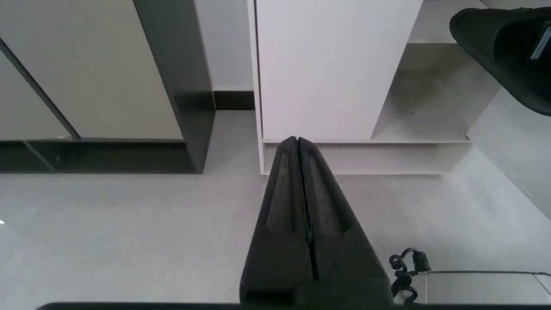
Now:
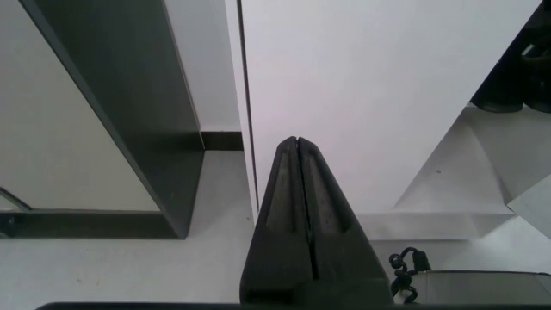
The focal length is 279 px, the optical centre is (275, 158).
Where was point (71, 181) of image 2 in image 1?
[116, 109]
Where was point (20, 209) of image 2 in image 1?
[72, 138]
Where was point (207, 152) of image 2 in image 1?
[217, 111]
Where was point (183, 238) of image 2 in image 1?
[200, 174]
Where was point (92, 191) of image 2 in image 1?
[131, 120]
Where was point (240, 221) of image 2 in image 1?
[247, 162]
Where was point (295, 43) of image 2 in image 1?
out of view
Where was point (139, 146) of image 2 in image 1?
[171, 79]
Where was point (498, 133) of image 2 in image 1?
[459, 80]
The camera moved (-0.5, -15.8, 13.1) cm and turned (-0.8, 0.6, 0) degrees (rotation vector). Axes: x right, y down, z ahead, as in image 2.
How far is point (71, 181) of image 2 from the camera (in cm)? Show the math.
Match in image 1: (116, 109)
Lens distortion: small
Corrected for the turn = (116, 109) rotated by (0.8, -0.6, 0) degrees = (112, 105)
Shift in y = 105 - 181 = -76 px
Pixels from centre = 105 - 158 = -53 px
Depth = (focal length * move down - pixels from centre * move ahead) / shift = (279 * (-15.8) - (-53) * 13.1) / (-76) = (-4408.2 - (-694.3)) / (-76) = -3713.9 / (-76) = 48.9 cm
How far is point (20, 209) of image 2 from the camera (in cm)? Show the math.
Match in image 1: (72, 138)
Lens distortion: too large to triangulate
Depth by eye ~ 53.9 cm
